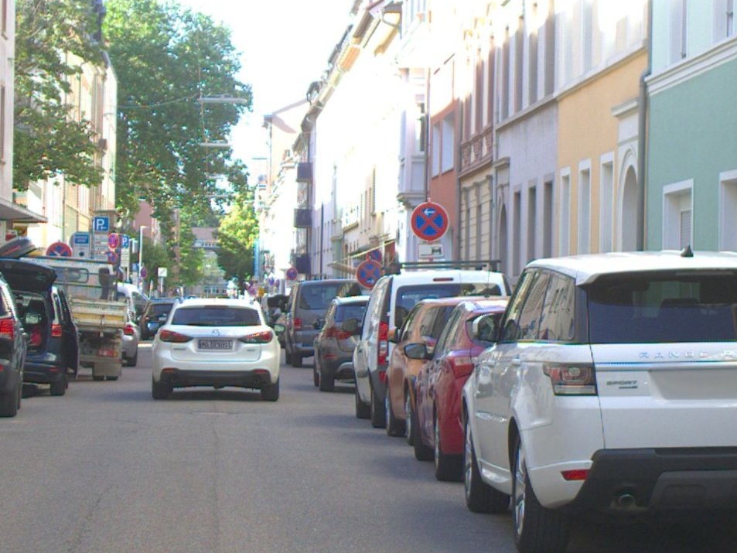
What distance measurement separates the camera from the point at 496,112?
198ft

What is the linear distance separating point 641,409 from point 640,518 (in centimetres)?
98

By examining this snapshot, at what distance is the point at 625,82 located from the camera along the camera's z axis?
1593 inches

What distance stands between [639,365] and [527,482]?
6.85 feet

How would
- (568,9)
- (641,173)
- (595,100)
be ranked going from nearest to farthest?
(641,173) → (595,100) → (568,9)

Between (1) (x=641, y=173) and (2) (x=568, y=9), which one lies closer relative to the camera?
(1) (x=641, y=173)

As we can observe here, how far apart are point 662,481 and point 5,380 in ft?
57.8

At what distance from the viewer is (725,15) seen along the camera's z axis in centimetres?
3240

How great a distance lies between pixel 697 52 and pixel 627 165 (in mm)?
5749

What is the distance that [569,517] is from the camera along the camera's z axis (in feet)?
49.0

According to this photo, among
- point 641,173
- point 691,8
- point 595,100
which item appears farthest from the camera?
point 595,100

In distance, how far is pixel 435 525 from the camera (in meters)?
16.8

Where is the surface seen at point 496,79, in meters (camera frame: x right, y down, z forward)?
(2.88, -4.44, 60.35)

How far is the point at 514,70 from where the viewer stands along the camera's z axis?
56.6 metres

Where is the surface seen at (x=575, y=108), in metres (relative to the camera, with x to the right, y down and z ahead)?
(3.58, -2.89, 46.25)

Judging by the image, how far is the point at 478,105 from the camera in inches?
2581

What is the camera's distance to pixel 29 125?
74715mm

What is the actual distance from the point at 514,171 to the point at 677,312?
134 feet

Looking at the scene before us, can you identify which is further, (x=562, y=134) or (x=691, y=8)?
(x=562, y=134)

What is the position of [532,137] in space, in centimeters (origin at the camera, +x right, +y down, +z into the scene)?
(326, -276, 5308)

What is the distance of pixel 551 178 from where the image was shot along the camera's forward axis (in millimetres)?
49969

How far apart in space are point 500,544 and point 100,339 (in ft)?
104

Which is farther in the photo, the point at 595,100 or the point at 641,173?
the point at 595,100
